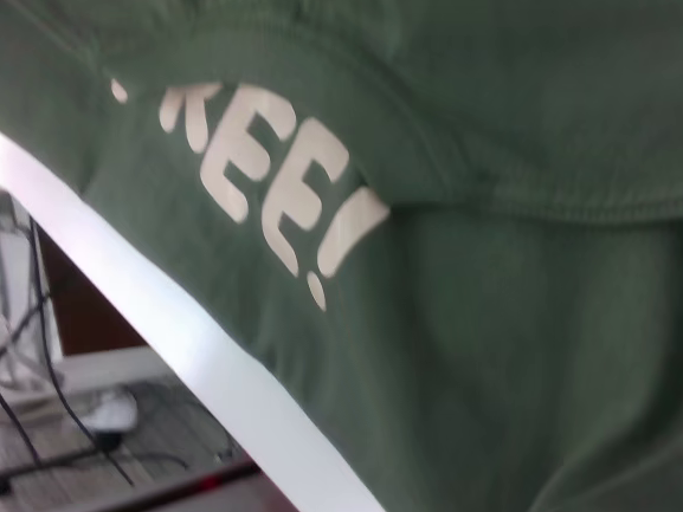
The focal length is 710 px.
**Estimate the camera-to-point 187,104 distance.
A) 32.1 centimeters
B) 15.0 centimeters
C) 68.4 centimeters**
A)

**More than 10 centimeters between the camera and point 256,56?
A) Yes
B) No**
A)

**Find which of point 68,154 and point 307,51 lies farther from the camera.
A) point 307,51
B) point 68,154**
B)

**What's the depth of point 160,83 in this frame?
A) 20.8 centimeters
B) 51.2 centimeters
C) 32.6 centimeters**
C)

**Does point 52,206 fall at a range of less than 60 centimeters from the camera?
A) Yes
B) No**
A)

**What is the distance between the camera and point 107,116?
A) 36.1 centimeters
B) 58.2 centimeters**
A)

